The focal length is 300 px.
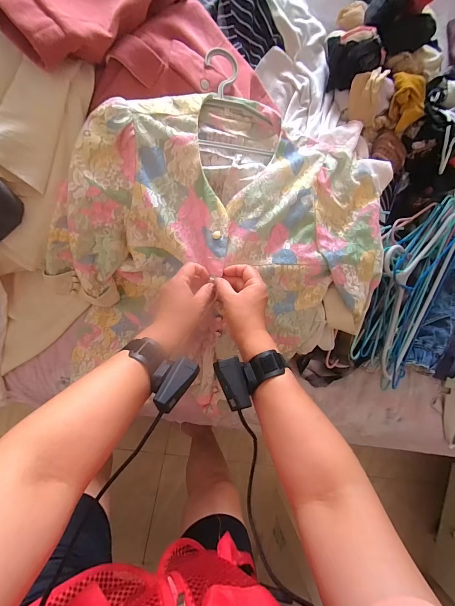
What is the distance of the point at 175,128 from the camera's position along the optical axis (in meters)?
0.473

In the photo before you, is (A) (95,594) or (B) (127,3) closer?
(A) (95,594)

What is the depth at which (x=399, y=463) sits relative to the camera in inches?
52.88

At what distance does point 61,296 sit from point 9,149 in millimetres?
262

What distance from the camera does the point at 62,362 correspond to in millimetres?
607

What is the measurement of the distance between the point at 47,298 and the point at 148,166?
317mm

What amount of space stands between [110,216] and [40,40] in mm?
223

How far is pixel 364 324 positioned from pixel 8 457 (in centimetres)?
62.4

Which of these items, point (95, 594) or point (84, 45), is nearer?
point (95, 594)

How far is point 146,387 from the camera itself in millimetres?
365

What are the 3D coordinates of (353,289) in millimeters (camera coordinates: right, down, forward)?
(222, -24, 529)

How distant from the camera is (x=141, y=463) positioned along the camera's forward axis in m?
1.141

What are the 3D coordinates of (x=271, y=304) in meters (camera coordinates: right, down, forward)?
(0.079, 0.002, 0.534)

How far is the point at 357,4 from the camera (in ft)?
2.041

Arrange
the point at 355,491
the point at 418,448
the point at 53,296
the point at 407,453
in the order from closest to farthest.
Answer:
the point at 355,491 < the point at 53,296 < the point at 418,448 < the point at 407,453

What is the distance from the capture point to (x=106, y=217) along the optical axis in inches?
18.98

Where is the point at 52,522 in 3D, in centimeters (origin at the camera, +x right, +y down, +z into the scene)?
(-14.0, 17.5, 23.9)

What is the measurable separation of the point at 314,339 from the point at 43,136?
55.0 centimetres

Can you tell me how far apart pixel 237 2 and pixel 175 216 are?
48.1cm

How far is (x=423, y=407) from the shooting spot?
762 mm

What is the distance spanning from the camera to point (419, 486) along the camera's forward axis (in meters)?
1.329

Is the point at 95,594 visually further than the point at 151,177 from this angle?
No

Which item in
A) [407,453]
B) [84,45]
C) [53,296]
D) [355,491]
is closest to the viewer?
[355,491]
